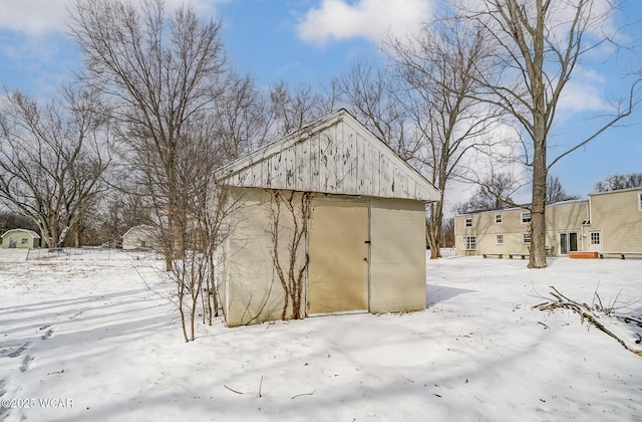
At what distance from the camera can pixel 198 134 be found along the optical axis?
30.2 ft

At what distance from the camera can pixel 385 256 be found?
7.02 meters

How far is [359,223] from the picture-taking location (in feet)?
22.4

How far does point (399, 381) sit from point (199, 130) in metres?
8.83

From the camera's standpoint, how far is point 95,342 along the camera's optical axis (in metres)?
5.32

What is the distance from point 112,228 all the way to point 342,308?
11.5 m

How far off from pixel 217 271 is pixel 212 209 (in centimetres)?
192

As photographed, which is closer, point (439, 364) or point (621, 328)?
point (439, 364)

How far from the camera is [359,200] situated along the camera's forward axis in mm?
6887

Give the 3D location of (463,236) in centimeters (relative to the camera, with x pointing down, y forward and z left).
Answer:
(261, 3347, -1458)

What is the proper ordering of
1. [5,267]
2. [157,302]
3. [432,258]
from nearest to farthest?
[157,302], [5,267], [432,258]

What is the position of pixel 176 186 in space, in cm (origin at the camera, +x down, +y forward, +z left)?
(-42, 555, 245)

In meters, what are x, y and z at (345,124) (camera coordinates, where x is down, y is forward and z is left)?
(-1.79, 6.75, -0.51)

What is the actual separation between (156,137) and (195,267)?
1552 cm

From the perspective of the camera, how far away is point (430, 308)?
7.38 meters

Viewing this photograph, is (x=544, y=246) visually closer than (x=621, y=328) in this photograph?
No

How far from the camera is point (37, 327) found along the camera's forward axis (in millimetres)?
6250

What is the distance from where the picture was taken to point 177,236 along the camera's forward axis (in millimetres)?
5410

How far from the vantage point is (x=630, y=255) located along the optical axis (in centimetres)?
2141

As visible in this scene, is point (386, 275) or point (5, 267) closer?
point (386, 275)

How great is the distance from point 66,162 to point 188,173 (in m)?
39.6

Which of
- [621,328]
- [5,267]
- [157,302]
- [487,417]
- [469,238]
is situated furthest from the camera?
[469,238]

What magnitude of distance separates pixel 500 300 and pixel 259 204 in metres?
6.17
